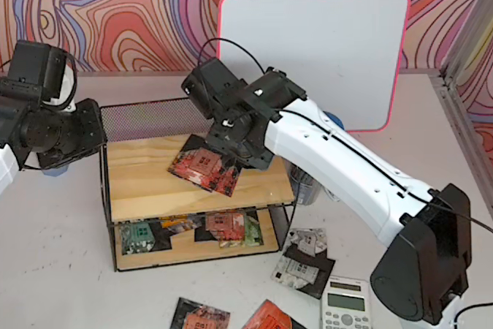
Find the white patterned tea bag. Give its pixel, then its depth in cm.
(304, 263), 92.2 cm
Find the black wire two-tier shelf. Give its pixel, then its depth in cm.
(158, 214), 80.3 cm
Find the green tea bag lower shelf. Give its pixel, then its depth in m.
(137, 237), 0.946 m
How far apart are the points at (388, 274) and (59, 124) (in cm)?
40.1
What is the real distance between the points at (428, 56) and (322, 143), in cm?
81.7
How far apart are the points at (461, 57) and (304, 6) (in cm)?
49.9
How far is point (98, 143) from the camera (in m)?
0.693
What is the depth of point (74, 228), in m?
0.976
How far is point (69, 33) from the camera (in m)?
1.179
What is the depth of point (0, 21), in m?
1.153
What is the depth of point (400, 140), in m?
1.114
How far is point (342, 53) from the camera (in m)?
1.003
